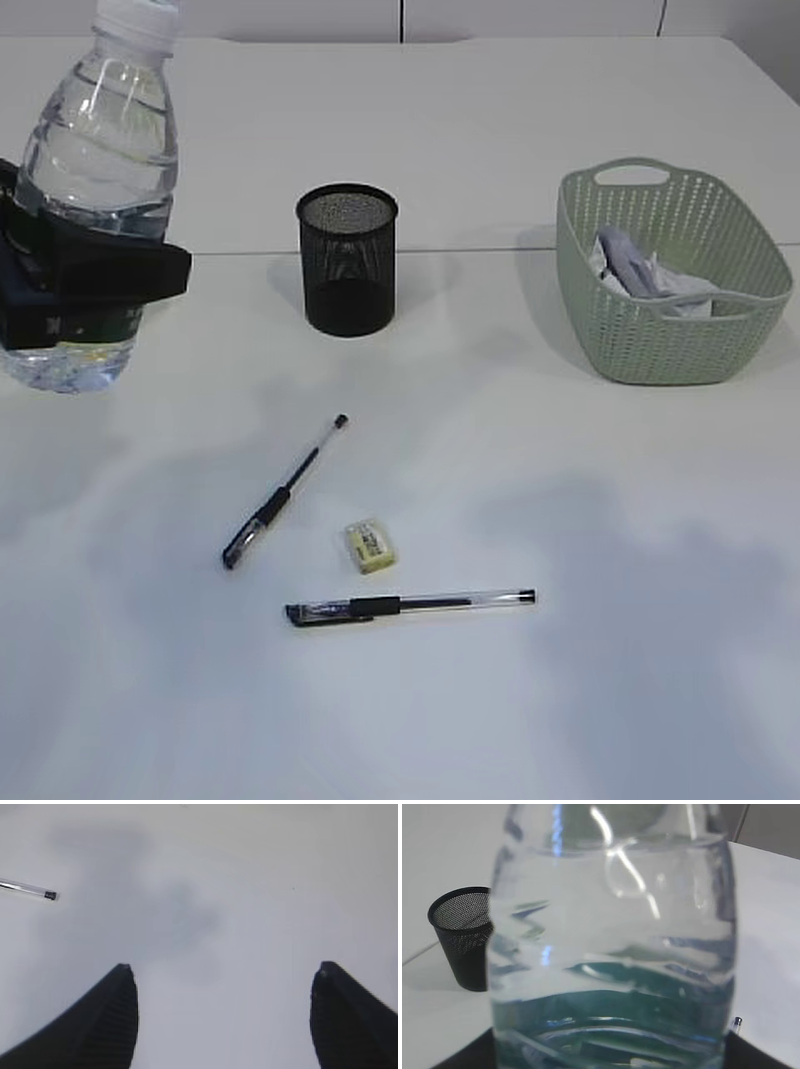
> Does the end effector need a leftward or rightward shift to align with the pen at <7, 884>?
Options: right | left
left
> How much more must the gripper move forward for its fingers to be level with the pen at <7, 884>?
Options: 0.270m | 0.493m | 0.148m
0.270m
